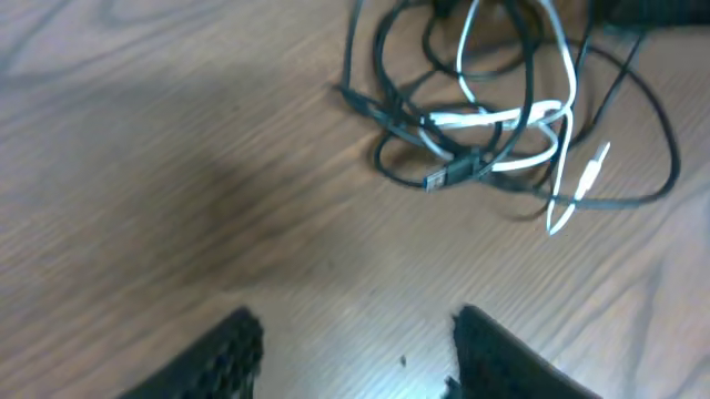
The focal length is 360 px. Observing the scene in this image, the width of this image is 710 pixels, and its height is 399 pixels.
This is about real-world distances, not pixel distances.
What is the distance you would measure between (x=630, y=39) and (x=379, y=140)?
9.87 inches

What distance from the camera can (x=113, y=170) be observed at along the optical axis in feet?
0.829

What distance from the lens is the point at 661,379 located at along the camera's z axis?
0.234 meters

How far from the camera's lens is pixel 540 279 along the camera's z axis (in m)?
0.249

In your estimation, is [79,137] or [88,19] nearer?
[79,137]

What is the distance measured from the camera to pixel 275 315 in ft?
0.758

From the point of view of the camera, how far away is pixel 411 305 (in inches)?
9.38

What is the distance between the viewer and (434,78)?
292 mm

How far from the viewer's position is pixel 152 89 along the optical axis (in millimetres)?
273

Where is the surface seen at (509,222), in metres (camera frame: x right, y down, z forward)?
(0.110, 0.016, 0.260)

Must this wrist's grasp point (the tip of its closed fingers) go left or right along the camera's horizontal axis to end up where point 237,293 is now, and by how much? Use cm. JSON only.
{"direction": "left", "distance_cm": 7.7}

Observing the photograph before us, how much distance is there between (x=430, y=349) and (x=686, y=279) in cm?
19.3

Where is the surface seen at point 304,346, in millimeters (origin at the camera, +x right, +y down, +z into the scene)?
(-33, 92, 227)

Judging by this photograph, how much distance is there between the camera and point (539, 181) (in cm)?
27.1

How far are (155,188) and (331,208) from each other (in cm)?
12.3

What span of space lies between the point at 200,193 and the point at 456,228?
182 mm

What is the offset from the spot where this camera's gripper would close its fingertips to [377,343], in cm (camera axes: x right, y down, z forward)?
(1.4, 5.8, 13.5)

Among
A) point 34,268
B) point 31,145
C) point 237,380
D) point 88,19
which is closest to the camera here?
point 237,380

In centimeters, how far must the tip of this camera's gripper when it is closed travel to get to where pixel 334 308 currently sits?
14.5

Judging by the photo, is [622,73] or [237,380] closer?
[237,380]

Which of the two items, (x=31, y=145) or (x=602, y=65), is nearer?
(x=31, y=145)

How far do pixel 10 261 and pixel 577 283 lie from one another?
0.378 metres

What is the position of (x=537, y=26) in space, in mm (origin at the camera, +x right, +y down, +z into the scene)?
(159, -153, 315)

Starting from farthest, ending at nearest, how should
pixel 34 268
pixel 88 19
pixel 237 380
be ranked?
pixel 88 19 > pixel 34 268 > pixel 237 380

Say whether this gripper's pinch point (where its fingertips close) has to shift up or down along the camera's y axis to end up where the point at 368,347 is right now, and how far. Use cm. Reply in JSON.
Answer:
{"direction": "down", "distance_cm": 6.0}

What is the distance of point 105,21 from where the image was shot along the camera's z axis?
0.947 ft

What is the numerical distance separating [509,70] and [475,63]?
0.029 m
